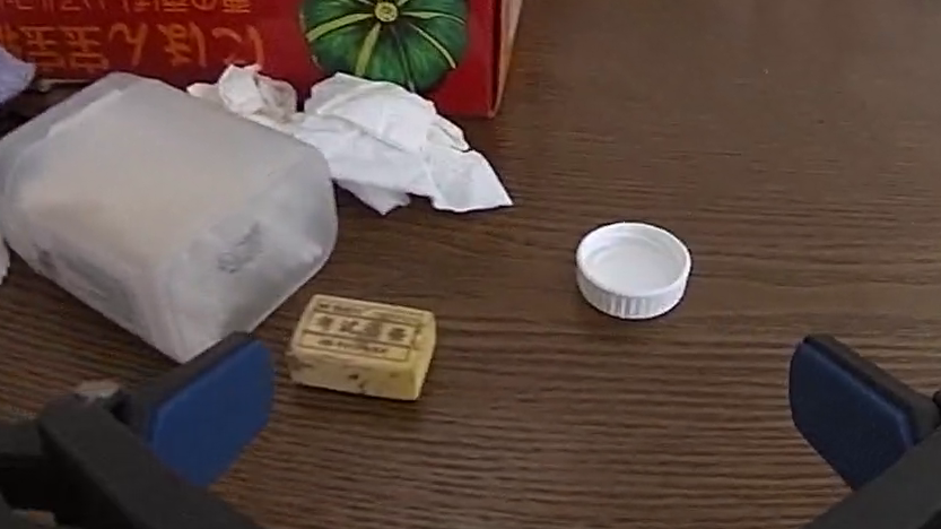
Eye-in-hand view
If one arm comes in from the left edge of the photo and another from the right, which arm is nearer to the white plastic lid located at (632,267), right or left? -> Right
If the centre marker had to be moved to sit on the white plastic lid, should the marker go right or left? -> Right
